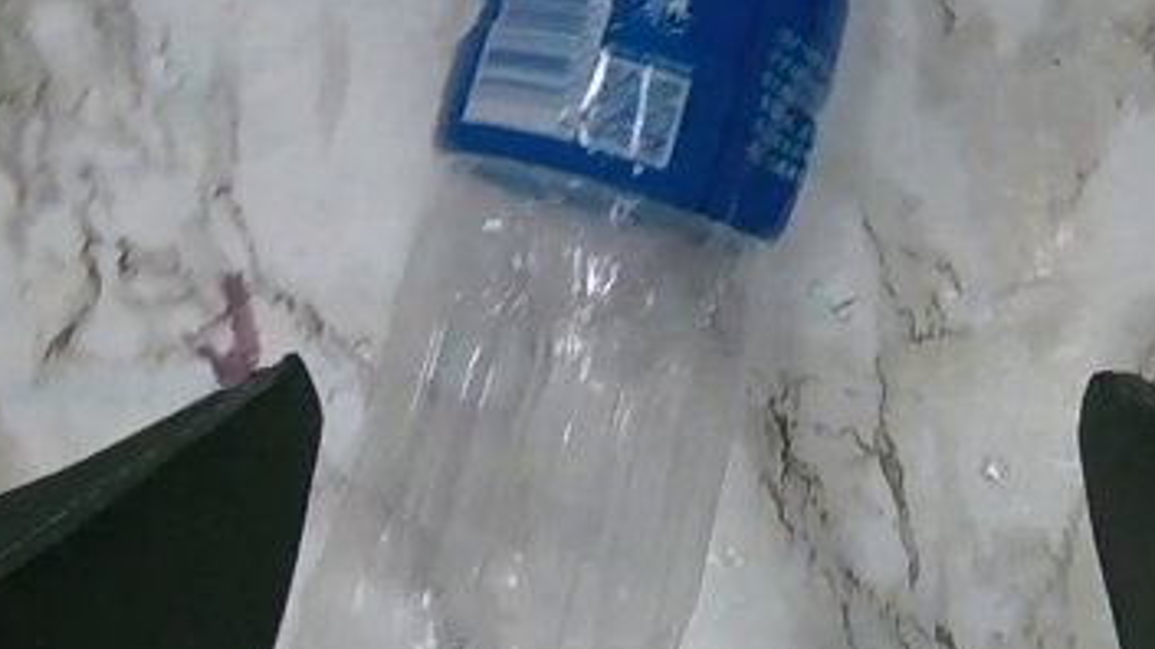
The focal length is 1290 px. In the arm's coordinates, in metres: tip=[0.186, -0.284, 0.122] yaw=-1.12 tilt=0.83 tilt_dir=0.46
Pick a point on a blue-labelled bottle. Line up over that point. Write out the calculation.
Blue-labelled bottle: pixel (506, 578)
Spot straight below the gripper: (728, 314)
Gap right in the image ≈ -0.046 m
Gap up in the image ≈ -0.054 m
Image right, in the arm's axes = (cos(yaw), sin(yaw)) = (cos(-1.12), sin(-1.12)) = (0.436, -0.900)
Image up, in the arm's axes = (-sin(yaw), cos(yaw)) = (0.900, 0.436)
Move = gap right · image right + gap up · image up = -0.046 · (0.436, -0.900) + (-0.054) · (0.900, 0.436) = (-0.069, 0.018) m
New position = tip + move = (0.186, -0.284) + (-0.069, 0.018) = (0.117, -0.266) m
Length of the move = √((-0.069)² + 0.018²) = 0.071 m
Lined up to begin with (within 0.02 m)? 0.071 ≥ 0.02, so no
